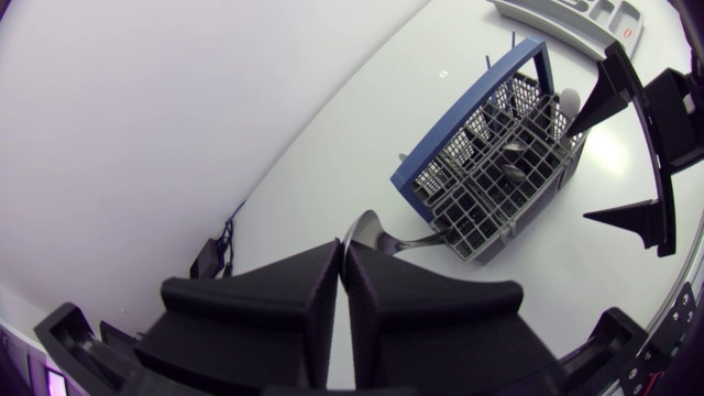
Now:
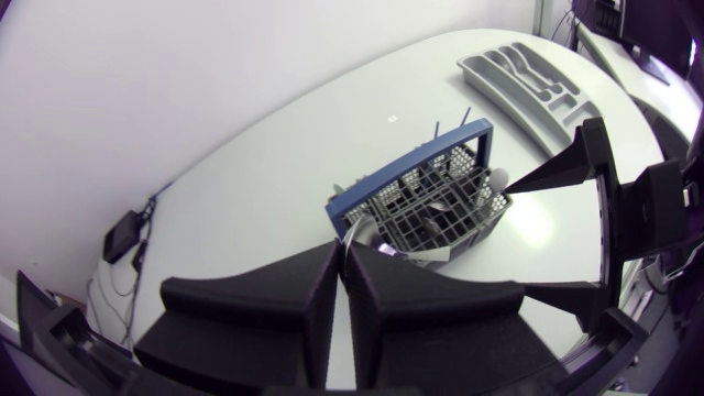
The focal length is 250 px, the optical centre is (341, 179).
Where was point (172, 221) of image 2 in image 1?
[251, 238]
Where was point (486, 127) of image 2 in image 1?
[538, 43]
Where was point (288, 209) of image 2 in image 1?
[362, 195]
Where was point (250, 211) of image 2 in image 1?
[325, 207]
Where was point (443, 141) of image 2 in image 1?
[499, 69]
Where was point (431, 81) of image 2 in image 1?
[467, 24]
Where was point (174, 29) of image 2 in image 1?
[193, 59]
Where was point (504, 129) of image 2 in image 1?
[554, 51]
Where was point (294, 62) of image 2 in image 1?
[325, 49]
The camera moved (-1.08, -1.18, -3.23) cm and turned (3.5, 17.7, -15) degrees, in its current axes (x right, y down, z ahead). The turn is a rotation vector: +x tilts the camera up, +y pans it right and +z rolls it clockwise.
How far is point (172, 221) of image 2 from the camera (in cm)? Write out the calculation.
Same point in image 1: (251, 238)
Lens distortion: too large to triangulate
Estimated depth ≈ 61.6 cm
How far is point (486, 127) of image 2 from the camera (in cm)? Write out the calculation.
Same point in image 1: (538, 43)
Lens distortion: too large to triangulate
Estimated depth ≈ 23.8 cm
